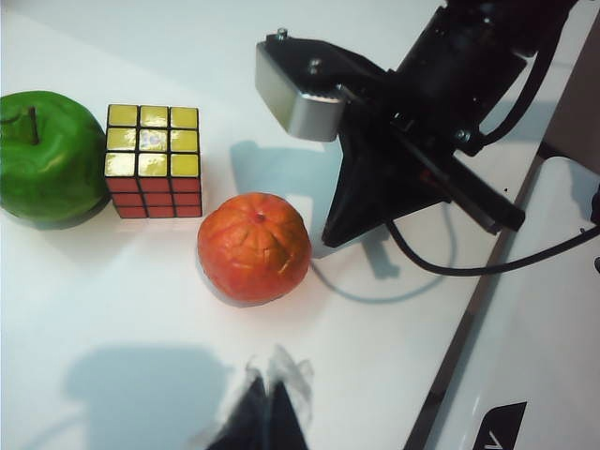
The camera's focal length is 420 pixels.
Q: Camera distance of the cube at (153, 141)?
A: 0.275 m
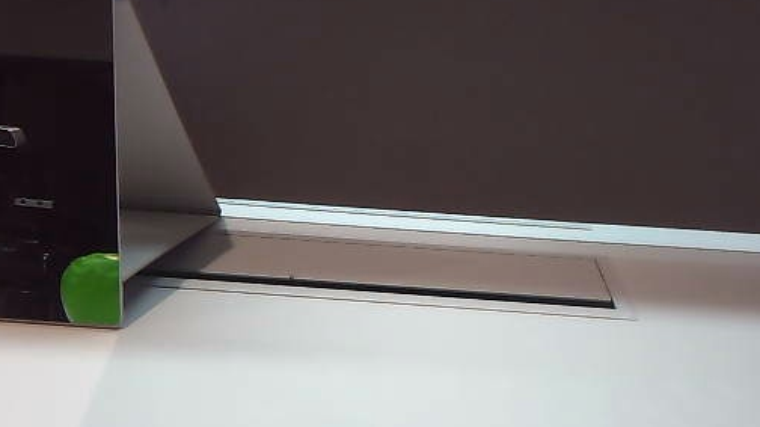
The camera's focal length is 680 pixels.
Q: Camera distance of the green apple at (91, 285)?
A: 0.450 m
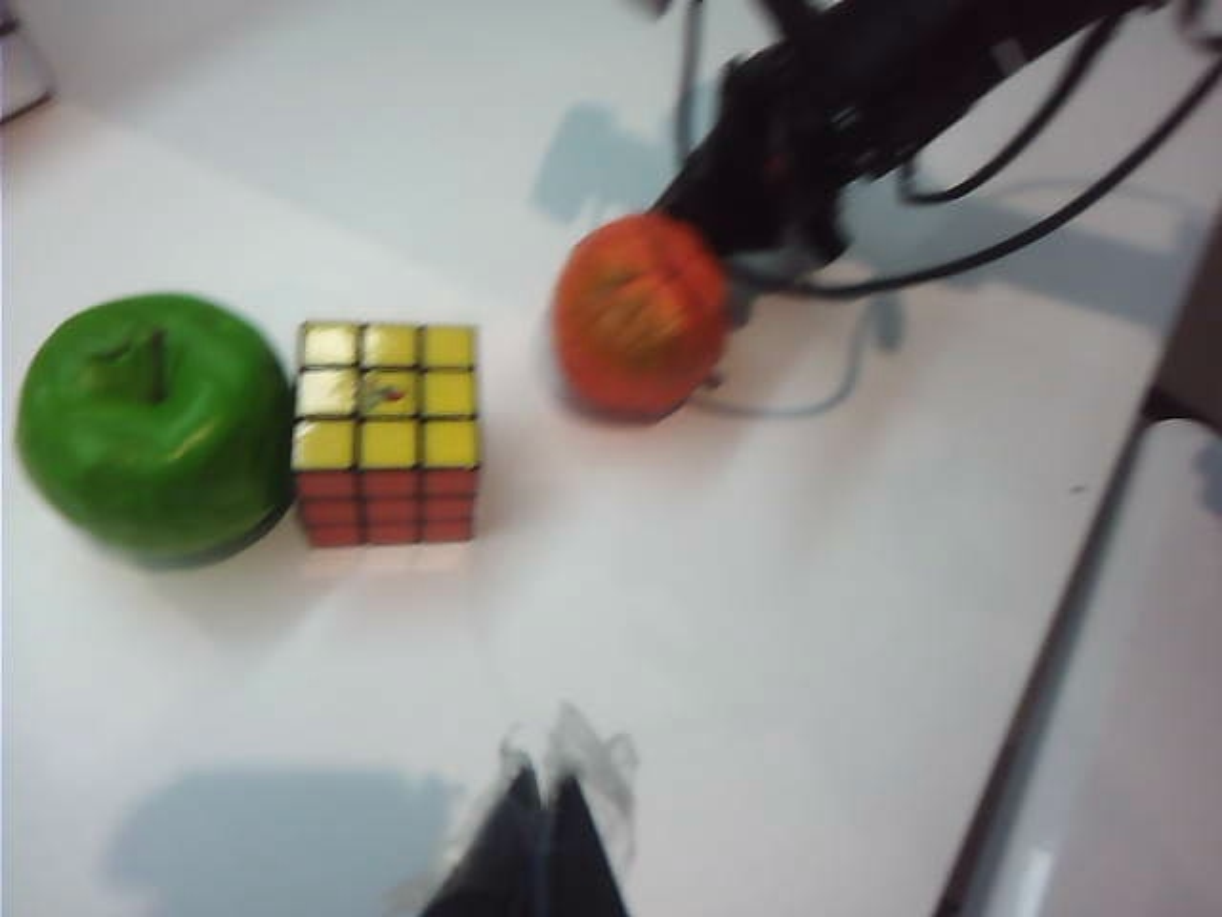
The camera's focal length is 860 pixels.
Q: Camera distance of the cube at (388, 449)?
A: 0.270 m
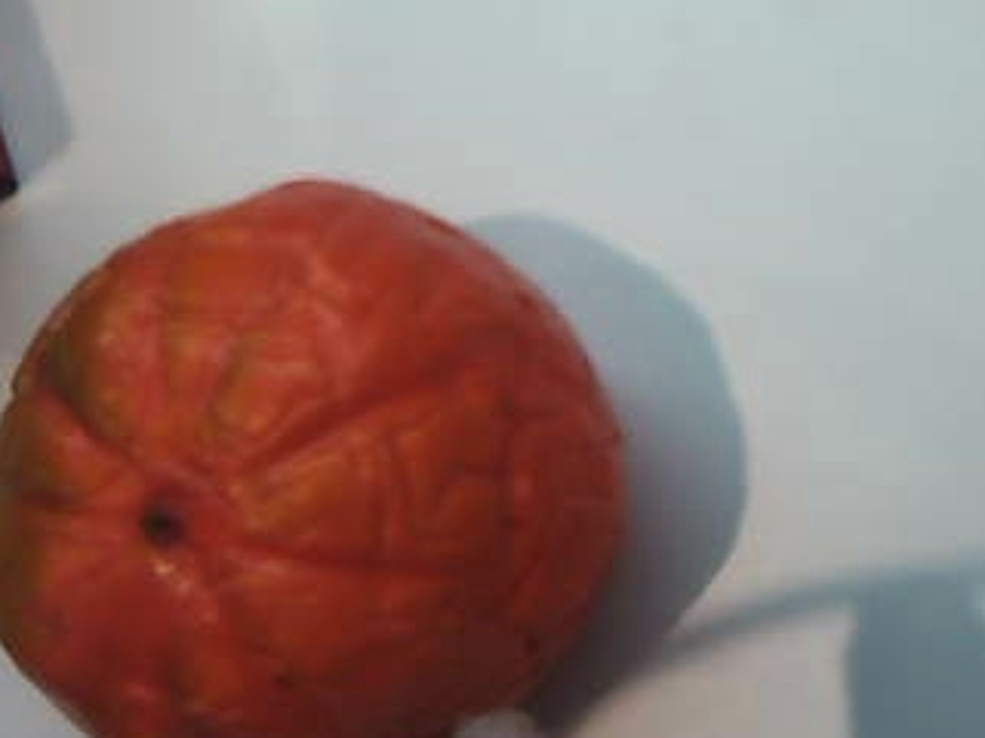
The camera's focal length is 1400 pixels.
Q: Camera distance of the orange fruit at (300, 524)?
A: 0.139 m
